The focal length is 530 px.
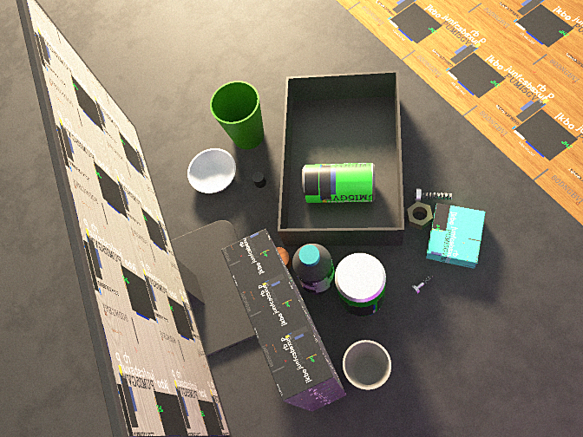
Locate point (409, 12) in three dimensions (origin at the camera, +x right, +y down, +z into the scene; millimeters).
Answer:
(495, -867, 2244)

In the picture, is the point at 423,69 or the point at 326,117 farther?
the point at 423,69

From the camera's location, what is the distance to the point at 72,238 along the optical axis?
0.454 metres

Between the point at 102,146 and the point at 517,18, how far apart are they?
2.026m

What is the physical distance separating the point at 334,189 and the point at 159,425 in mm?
519

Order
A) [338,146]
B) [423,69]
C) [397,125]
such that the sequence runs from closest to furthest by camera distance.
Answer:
1. [397,125]
2. [338,146]
3. [423,69]

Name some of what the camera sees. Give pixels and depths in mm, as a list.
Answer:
- cup [367, 364]: 828 mm
- can [361, 283]: 769 mm
- box [282, 323]: 587 mm
- bolt [431, 195]: 904 mm

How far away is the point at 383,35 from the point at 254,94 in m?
1.466

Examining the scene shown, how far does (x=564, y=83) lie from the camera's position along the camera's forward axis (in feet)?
6.612

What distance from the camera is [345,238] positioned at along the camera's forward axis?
0.877m

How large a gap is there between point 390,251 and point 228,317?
0.960 ft

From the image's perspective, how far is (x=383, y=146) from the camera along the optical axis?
966 mm

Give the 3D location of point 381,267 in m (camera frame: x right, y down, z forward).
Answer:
(0.131, 0.071, 0.775)

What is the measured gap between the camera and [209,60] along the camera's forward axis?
1.103 metres

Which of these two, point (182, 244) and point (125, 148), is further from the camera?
point (182, 244)

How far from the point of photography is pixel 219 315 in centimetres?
88.6

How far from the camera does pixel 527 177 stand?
2.982 feet

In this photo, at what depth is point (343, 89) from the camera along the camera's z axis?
3.249ft
